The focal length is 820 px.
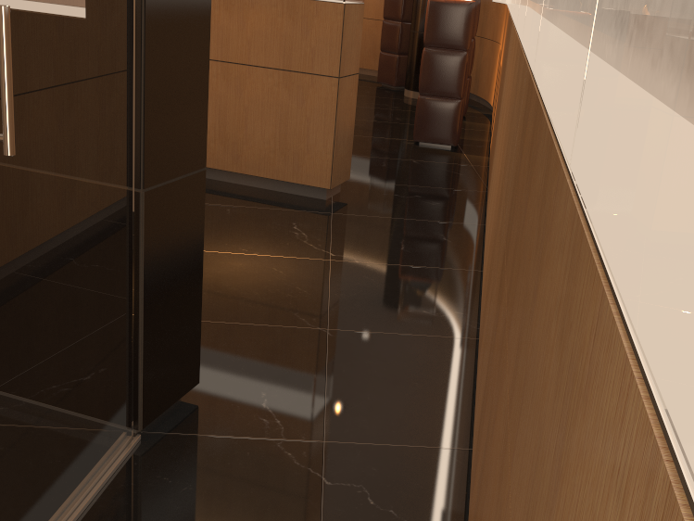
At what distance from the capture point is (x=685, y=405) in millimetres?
413

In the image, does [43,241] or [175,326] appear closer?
[43,241]

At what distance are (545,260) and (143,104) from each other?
1759mm

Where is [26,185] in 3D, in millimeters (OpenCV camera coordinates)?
(-780, -183, 2041)

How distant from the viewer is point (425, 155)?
8.10 m

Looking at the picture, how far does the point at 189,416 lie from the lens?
10.4ft

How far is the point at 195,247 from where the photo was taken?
3.07 meters

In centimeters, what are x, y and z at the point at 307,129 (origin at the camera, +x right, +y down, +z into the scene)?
(-29, -97, 606)

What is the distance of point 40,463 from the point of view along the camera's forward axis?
2327 mm

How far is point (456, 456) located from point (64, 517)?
135 cm

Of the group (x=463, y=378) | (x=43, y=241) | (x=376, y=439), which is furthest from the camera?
(x=463, y=378)

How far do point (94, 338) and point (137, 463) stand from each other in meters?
0.56

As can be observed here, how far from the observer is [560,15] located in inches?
60.3

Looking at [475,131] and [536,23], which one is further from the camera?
[475,131]

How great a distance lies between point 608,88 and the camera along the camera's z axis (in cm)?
81

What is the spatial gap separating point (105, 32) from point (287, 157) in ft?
12.7

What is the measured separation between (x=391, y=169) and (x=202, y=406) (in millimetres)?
4465

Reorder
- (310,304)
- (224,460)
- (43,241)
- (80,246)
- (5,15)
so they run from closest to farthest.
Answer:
(5,15) < (43,241) < (80,246) < (224,460) < (310,304)

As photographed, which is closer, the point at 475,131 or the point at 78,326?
the point at 78,326

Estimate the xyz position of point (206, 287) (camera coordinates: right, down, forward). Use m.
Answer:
(-0.74, 0.14, 4.41)

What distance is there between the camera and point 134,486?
276cm

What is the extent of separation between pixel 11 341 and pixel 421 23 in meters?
10.2

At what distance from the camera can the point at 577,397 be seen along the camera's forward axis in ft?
2.38
